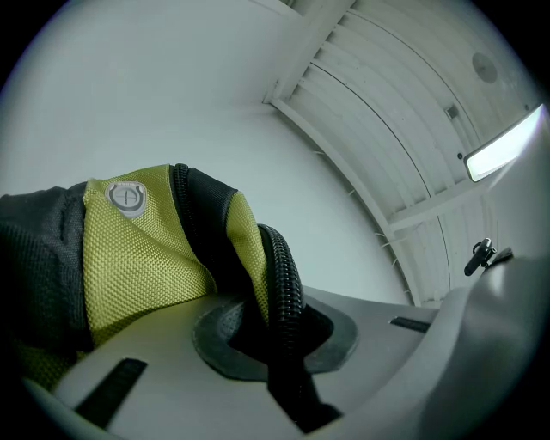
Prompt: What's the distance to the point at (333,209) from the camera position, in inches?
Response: 41.1

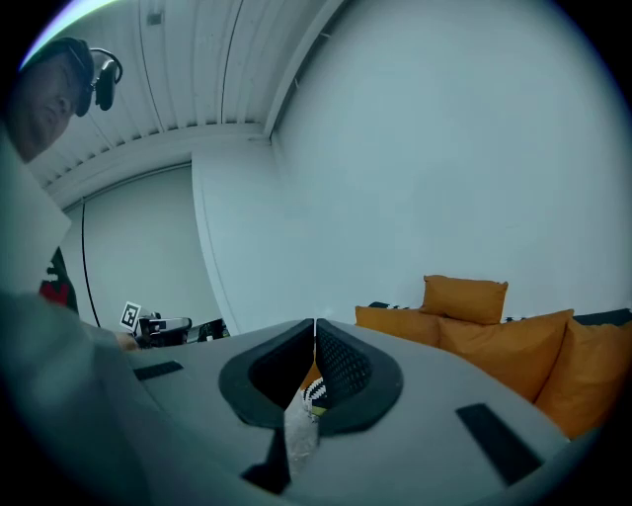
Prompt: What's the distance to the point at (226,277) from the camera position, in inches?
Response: 49.0

